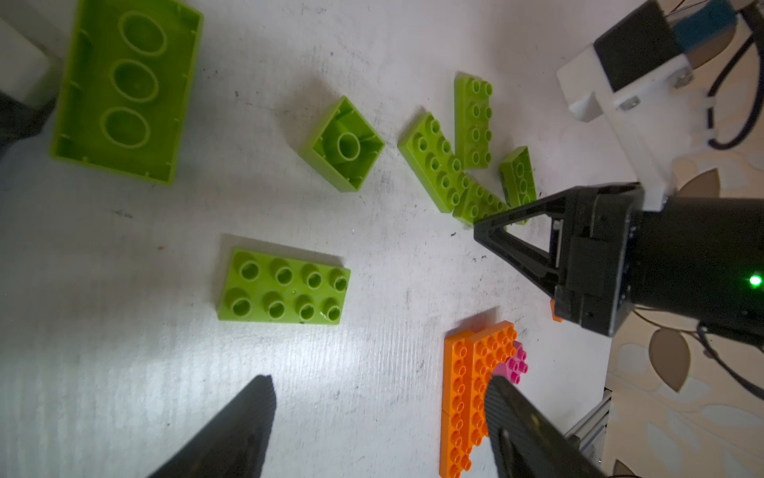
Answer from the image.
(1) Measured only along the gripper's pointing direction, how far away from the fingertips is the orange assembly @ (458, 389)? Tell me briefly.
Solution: Around 0.085 meters forward.
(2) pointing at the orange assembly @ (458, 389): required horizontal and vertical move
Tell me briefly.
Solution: Adjust 0.067 meters to the right and 0.122 meters down.
